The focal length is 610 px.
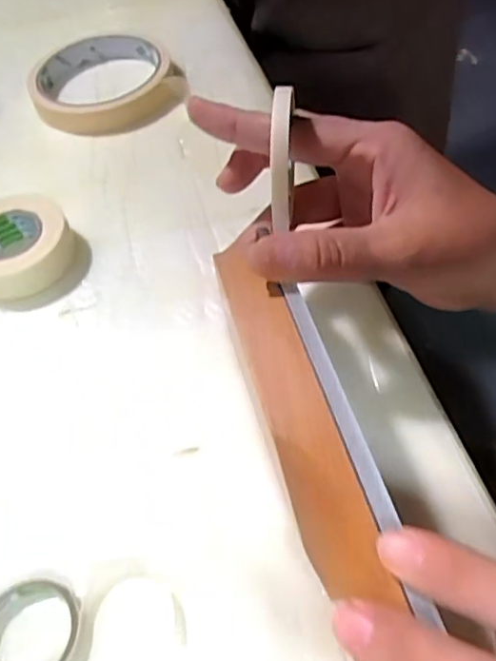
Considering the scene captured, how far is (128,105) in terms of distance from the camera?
37.4 centimetres

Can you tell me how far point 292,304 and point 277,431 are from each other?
1.98 inches

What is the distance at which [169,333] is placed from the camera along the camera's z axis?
0.29m

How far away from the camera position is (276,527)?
234 millimetres

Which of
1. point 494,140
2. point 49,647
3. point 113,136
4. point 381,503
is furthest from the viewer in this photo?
point 494,140

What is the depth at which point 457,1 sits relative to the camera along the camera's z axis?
24.91 inches

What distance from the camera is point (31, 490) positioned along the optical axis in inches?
9.97

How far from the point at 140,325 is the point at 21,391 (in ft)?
0.20

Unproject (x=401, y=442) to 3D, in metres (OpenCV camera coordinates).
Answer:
(0.063, 0.045, 0.247)

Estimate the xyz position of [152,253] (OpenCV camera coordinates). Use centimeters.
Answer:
(-4.9, -4.0, 31.9)

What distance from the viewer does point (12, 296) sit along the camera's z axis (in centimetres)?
30.7

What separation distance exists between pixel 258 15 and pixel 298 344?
1.703 feet

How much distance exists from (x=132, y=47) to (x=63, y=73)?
5.1 centimetres

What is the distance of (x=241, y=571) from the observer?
22.6cm

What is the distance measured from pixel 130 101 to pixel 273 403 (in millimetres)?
255

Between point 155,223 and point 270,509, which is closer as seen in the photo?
point 270,509

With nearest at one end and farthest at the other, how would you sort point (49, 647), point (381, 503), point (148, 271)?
point (381, 503) < point (49, 647) < point (148, 271)

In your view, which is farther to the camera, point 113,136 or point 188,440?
point 113,136

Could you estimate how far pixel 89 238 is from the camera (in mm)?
330

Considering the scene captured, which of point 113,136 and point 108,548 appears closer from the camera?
point 108,548

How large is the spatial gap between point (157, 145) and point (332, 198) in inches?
5.75

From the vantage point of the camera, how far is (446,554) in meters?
0.16

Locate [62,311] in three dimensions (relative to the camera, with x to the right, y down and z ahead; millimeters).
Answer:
(-90, -10, 303)
